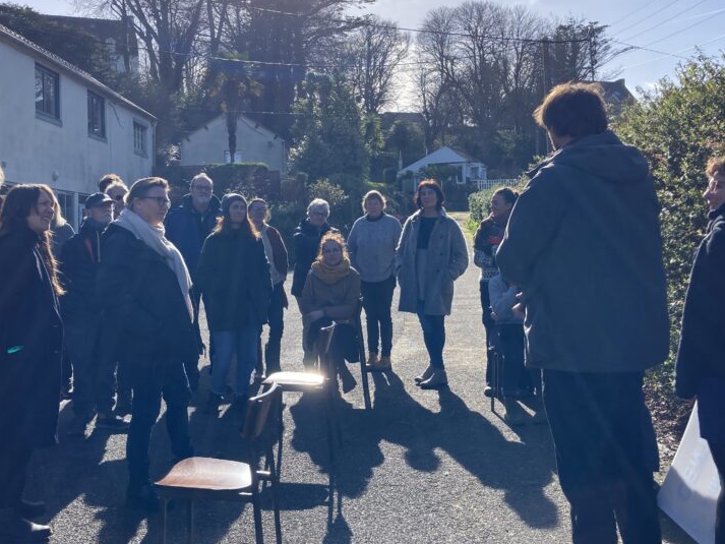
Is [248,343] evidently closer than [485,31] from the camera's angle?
Yes

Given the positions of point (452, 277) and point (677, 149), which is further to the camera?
point (452, 277)

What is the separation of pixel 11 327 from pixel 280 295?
13.5 feet

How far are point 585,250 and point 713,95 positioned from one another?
147 inches

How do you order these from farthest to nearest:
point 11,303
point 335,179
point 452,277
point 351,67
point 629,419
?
point 351,67, point 335,179, point 452,277, point 11,303, point 629,419

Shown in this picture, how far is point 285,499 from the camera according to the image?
206 inches

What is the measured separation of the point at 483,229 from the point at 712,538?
416 cm

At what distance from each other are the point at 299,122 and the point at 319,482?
115ft

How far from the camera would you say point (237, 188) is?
101 feet

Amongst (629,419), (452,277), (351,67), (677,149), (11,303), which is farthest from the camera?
(351,67)

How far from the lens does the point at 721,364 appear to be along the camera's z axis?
3558 mm

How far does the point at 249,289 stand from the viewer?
712 cm

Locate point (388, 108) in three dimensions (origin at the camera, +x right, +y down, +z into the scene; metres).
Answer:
(1.95, -12.10, 61.41)

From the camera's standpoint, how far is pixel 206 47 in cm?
4382

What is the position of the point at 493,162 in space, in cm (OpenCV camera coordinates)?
(923, -775, 5891)

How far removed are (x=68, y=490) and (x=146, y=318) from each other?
1.36 meters

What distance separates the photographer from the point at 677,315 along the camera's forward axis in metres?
5.98

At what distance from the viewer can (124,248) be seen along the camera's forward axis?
191 inches

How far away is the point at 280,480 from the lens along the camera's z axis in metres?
5.62

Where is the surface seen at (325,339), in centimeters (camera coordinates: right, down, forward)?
(-27, 49, 612)

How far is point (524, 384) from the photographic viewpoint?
24.6ft

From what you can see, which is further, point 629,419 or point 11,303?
point 11,303

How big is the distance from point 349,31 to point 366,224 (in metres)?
39.8
